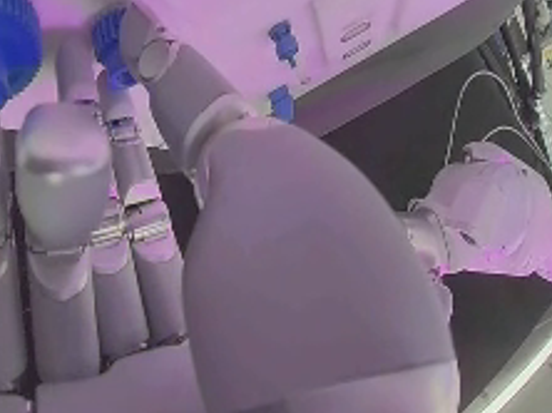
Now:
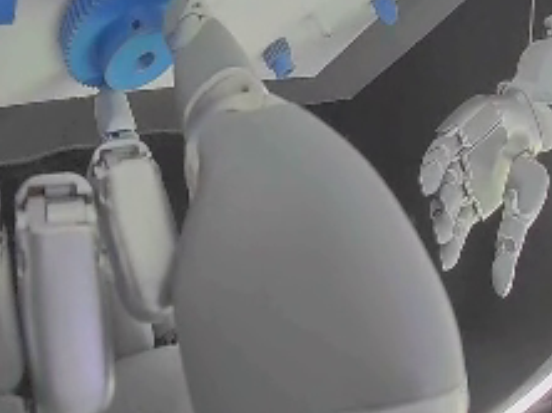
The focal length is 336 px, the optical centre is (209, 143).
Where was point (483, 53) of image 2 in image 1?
[376, 166]
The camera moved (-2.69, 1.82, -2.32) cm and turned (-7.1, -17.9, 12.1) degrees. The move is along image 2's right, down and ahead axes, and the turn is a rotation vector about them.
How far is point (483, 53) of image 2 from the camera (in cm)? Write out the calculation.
Match in image 1: (376, 166)
Lens distortion: too large to triangulate
Depth ≈ 59.7 cm
